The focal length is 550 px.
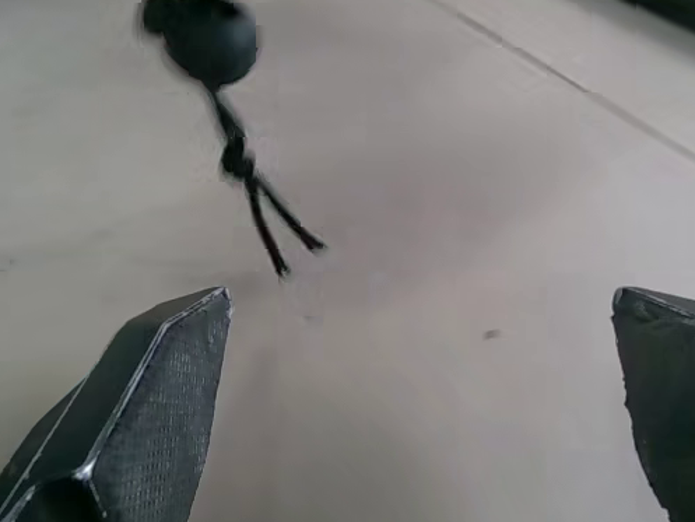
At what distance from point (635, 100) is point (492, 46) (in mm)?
58

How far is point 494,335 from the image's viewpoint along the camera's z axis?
0.395 ft

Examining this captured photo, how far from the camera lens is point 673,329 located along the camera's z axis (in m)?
0.08

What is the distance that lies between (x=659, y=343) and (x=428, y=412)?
4.5 cm

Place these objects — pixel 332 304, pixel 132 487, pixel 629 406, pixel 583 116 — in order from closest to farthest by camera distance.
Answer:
pixel 132 487, pixel 629 406, pixel 332 304, pixel 583 116

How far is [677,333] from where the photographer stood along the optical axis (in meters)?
0.08

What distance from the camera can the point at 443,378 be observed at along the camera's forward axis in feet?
0.37

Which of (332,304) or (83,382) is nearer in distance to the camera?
(83,382)

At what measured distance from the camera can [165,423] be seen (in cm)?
7.3

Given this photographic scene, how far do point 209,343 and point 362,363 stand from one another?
3.5cm

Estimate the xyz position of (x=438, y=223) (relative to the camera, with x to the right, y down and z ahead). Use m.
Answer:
(0.024, -0.010, 0.142)

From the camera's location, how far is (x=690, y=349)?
75 millimetres

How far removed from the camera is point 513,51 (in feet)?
0.70

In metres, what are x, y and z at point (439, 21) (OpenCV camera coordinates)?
(0.039, -0.099, 0.224)

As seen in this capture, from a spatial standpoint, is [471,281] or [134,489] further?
[471,281]

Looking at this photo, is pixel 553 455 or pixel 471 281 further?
pixel 471 281

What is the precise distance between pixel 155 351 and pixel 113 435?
1.3 centimetres

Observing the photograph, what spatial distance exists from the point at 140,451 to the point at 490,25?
0.719 ft

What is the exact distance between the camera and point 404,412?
0.11 meters

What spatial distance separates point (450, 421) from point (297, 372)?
32 millimetres

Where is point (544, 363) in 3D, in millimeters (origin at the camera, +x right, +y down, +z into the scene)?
(41, 21, 114)

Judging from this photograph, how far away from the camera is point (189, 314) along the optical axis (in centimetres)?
8.3

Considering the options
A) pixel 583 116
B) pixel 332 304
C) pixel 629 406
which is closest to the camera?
pixel 629 406
